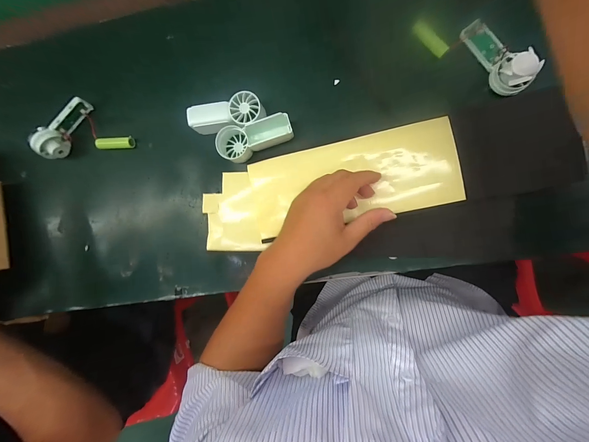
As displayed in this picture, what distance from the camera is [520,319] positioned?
0.251 m

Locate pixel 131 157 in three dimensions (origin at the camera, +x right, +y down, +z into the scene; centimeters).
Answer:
(-22.7, -8.8, 36.5)

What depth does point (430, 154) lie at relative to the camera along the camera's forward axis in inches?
12.22

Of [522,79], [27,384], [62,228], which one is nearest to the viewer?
[522,79]

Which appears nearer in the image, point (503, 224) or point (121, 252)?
point (503, 224)

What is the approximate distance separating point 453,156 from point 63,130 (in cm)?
50.9

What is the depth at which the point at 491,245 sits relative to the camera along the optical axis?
32.0cm

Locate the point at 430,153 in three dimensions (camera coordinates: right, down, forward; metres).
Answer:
(0.161, -0.080, 0.310)

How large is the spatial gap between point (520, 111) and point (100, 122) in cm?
53.2

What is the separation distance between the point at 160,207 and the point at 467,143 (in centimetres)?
41.5

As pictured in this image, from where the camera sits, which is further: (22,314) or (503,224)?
(22,314)

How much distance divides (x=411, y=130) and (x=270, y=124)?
0.556 feet

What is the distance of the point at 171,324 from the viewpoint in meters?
0.596

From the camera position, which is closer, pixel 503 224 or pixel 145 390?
pixel 503 224

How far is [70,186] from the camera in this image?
389 mm

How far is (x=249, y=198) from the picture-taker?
0.344 m

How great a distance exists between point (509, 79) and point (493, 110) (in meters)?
0.033

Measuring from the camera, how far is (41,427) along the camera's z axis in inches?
11.91

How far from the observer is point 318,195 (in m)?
0.270

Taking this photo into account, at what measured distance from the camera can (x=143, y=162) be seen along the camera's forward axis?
0.365 m

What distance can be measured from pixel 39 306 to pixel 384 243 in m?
0.542

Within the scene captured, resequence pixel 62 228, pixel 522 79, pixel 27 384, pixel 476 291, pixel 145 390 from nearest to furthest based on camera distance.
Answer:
pixel 522 79, pixel 27 384, pixel 62 228, pixel 476 291, pixel 145 390

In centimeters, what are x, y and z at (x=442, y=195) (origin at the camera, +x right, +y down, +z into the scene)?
(17.6, -3.1, 31.2)
